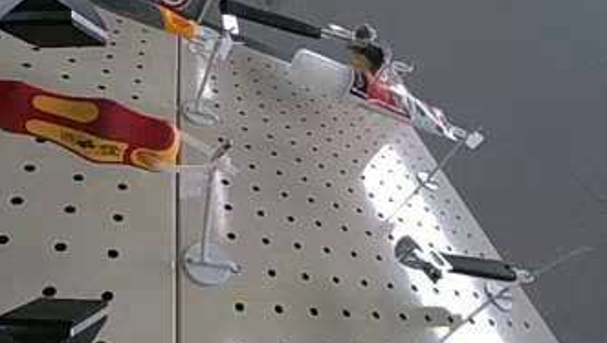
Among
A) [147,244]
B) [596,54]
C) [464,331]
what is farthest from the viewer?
[596,54]

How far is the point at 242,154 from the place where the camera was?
15.03 inches

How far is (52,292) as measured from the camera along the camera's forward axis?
210 mm

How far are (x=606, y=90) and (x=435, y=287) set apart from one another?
1338 millimetres

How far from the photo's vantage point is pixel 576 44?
1442 mm

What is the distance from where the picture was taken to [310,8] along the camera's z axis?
10.706 ft

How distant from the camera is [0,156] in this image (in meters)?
0.25

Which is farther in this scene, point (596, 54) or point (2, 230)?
point (596, 54)

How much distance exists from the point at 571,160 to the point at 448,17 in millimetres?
966

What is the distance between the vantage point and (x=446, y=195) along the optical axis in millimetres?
553

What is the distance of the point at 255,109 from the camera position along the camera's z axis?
46.0 cm

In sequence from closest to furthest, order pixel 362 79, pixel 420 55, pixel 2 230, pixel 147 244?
pixel 2 230, pixel 147 244, pixel 362 79, pixel 420 55

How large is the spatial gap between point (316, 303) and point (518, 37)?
1.72 meters

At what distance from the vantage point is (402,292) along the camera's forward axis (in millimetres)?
353

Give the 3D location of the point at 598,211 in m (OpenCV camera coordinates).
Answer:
(0.925, 0.127, 1.270)

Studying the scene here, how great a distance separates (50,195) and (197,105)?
0.554ft

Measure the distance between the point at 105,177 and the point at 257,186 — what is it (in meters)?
0.13

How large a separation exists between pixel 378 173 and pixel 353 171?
4.7 cm

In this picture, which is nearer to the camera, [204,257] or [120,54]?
[204,257]

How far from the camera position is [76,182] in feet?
0.87

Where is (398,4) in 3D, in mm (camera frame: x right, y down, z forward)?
(556, -980, 2343)

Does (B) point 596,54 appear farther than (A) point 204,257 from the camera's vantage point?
Yes

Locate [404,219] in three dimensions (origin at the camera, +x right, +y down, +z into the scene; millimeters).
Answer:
(111, 53, 446)
